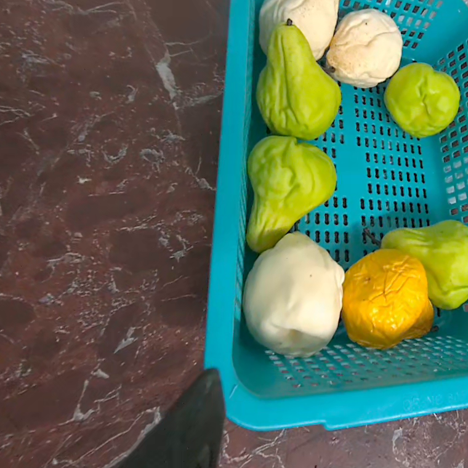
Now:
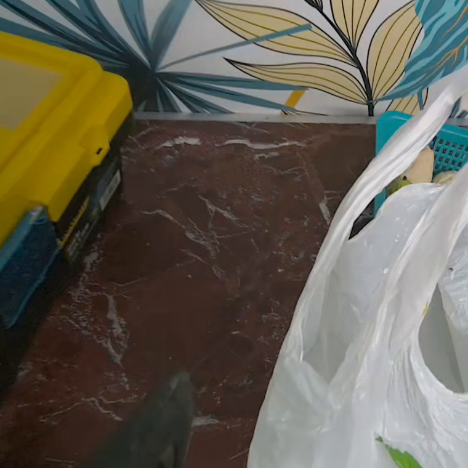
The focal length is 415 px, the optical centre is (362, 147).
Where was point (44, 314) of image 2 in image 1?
out of view
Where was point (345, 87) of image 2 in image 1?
out of view
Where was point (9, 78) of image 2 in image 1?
out of view
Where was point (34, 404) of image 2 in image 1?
out of view
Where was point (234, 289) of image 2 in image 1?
out of view
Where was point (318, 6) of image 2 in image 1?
out of view
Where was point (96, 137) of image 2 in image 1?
out of view
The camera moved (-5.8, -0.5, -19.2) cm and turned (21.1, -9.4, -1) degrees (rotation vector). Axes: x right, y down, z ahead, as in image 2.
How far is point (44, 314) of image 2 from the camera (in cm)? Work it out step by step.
In image 1: out of view, so can't triangulate
Depth ~ 38.2 cm
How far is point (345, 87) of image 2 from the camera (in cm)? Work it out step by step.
In image 1: out of view, so can't triangulate
Depth ~ 69.4 cm
